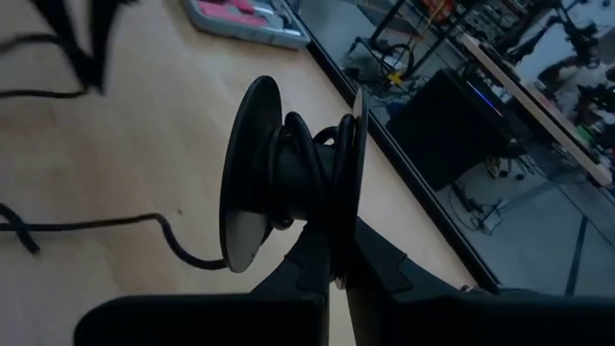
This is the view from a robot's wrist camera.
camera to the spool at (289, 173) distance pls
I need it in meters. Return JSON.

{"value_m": 0.11}

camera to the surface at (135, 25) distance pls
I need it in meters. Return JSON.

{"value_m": 0.35}

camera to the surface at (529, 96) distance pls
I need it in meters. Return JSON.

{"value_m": 1.95}

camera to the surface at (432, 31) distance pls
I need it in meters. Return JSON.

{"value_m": 2.76}

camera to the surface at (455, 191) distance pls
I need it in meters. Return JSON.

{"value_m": 2.33}

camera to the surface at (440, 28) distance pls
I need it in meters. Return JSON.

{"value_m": 2.73}

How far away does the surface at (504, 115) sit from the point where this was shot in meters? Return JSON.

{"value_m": 2.06}

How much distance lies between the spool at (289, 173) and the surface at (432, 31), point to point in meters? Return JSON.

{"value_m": 3.14}

